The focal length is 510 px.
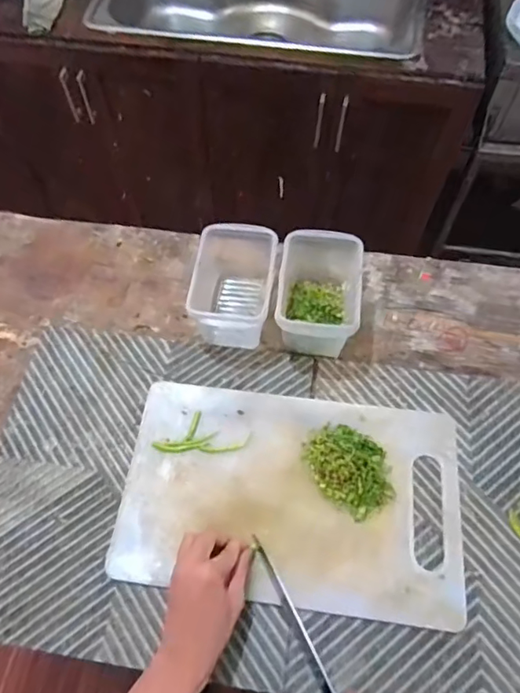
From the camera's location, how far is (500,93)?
1199mm

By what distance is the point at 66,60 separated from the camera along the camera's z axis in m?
1.31

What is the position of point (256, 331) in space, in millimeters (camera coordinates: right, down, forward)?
(-5, -21, 716)

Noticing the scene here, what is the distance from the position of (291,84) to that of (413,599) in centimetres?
122.0

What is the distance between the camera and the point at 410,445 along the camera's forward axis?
25.33 inches

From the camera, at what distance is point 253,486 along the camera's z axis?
0.62 m

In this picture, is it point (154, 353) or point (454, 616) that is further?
point (154, 353)

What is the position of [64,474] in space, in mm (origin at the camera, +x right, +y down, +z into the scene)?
(-245, 161, 629)

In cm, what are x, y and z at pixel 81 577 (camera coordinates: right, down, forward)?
(-20.6, 26.7, 57.4)

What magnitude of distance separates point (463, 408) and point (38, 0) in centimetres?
149.7

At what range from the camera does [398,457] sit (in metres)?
0.64

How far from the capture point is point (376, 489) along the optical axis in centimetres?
60.7

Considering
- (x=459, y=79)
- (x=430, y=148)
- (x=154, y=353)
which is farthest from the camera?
(x=430, y=148)

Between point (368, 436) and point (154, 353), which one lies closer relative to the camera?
point (368, 436)

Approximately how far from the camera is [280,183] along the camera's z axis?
153.4cm

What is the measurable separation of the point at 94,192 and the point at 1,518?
1273mm

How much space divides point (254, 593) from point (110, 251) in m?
0.55

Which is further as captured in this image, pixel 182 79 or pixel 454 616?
pixel 182 79

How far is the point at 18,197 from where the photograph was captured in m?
1.72

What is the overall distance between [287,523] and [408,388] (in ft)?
0.79

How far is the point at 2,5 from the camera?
4.497 feet

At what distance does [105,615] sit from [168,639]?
0.12 m

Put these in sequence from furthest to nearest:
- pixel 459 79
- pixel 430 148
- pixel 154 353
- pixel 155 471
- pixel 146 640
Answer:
pixel 430 148 → pixel 459 79 → pixel 154 353 → pixel 155 471 → pixel 146 640
